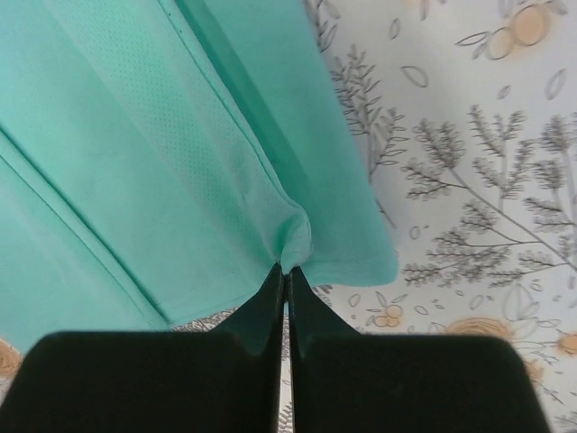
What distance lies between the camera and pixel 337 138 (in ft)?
0.45

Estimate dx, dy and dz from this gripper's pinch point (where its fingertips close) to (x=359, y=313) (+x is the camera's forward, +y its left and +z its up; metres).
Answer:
(0.043, -0.040, -0.031)

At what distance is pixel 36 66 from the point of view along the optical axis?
13.4 centimetres

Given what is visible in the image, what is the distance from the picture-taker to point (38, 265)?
0.598 feet

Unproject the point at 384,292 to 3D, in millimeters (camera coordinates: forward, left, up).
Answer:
(183, -50, -37)

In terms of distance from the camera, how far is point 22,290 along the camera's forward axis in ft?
0.63

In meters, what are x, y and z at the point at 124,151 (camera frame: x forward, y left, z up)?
(0.150, 0.070, 0.029)

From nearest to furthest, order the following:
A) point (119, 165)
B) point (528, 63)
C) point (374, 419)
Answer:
point (374, 419) → point (528, 63) → point (119, 165)

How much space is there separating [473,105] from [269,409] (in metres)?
0.13

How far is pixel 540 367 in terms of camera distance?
0.669 feet

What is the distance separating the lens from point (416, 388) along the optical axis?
30 mm

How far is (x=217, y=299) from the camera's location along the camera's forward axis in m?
0.19

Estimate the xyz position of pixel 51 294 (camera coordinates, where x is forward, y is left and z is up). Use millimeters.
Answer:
(193, 130, -41)

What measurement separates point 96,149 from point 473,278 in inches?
7.28

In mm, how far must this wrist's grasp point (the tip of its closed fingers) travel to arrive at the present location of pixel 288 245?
9

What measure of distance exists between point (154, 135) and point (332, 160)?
7.3 cm

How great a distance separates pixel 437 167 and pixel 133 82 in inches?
4.92

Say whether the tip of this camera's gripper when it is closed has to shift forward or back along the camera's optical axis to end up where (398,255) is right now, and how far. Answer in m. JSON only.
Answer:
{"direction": "forward", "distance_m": 0.021}

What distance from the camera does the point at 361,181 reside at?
146mm

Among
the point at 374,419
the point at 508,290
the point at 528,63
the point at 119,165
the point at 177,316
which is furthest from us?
the point at 177,316

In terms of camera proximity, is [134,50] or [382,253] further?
[382,253]

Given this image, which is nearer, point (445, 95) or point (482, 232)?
point (445, 95)

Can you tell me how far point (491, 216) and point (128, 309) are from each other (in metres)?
0.19

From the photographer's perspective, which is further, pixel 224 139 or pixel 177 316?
pixel 177 316

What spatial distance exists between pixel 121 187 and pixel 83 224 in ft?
0.10

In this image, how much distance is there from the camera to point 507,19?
0.12 m

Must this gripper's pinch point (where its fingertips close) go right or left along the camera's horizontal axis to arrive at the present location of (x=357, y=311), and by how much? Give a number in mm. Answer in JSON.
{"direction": "right", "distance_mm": 38}
